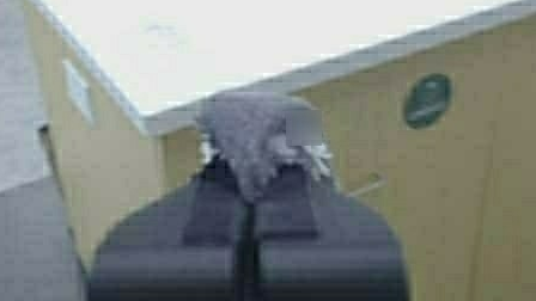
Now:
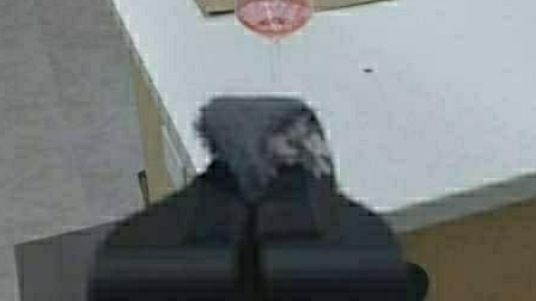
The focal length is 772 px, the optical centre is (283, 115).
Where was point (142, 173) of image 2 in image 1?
[44, 128]
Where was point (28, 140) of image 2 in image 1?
out of view
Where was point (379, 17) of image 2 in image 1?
out of view
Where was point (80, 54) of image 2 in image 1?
out of view
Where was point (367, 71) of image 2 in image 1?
out of view
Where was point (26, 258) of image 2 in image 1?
out of view
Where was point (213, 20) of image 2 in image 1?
out of view
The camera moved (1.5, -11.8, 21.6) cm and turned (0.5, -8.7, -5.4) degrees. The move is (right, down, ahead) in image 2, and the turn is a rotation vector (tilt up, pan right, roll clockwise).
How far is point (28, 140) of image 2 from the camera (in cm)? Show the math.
In image 1: out of view, so can't triangulate
Depth by eye ≈ 237.8 cm
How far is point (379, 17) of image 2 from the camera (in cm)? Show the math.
In image 1: out of view, so can't triangulate
Depth by eye ≈ 105.7 cm
